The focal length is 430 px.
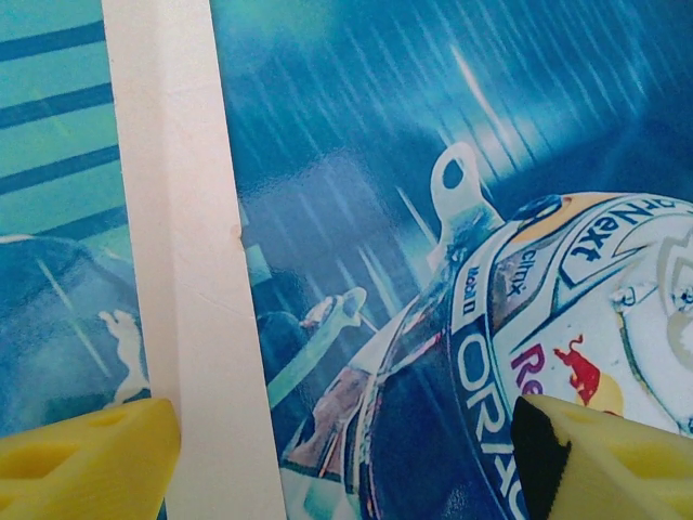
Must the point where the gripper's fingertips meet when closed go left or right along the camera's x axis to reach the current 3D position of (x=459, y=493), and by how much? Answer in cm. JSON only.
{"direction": "right", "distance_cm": 2.9}

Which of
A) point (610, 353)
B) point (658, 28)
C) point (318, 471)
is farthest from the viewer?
point (658, 28)

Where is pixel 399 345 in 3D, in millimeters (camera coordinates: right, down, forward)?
(15, 21, 107)

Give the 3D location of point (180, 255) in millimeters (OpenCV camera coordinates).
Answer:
(-37, -1, 97)

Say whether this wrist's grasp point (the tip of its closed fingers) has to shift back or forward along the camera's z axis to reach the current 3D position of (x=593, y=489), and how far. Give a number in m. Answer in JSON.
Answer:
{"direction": "back", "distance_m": 0.030}

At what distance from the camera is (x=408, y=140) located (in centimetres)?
11.5

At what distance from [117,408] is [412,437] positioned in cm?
6.7

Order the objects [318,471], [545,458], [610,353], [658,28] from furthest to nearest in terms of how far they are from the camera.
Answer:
[658,28] → [610,353] → [318,471] → [545,458]

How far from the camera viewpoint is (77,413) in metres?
0.089

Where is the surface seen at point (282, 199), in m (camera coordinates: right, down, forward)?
(-0.015, -0.015, 0.105)

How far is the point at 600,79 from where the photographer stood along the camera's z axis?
0.134 meters

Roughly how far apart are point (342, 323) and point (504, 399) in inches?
1.92

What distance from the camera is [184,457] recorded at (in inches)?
3.65

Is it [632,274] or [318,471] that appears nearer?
[318,471]

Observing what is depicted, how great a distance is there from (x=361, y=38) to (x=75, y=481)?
0.381 ft

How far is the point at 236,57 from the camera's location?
0.106 meters

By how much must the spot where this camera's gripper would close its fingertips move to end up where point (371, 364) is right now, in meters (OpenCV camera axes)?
(0.006, -0.009, 0.012)

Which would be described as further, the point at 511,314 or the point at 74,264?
the point at 511,314

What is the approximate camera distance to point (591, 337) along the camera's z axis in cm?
12.2

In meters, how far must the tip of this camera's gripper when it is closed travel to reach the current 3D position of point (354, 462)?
0.015

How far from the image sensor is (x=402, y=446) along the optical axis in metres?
0.105

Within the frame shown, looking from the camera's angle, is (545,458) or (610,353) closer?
(545,458)

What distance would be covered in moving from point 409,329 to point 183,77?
0.084m

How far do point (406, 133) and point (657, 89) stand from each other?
0.093m

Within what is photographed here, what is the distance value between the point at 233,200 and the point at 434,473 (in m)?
0.084

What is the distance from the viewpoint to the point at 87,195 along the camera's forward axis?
0.094 m

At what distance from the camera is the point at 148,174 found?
3.85 inches
